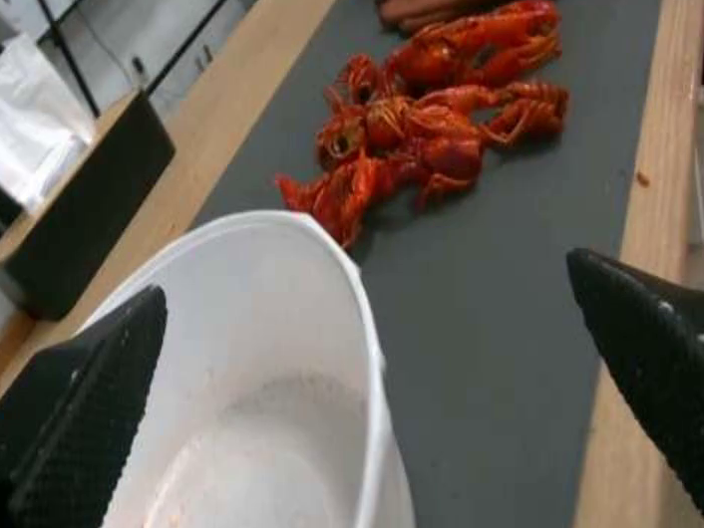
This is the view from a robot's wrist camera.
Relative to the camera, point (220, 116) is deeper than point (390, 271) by thirty-one centimetres.
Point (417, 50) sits forty-two centimetres from the camera.
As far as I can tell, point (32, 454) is eight centimetres from the camera.
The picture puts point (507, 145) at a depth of thirty-five centimetres.
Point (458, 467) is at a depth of twenty-five centimetres.
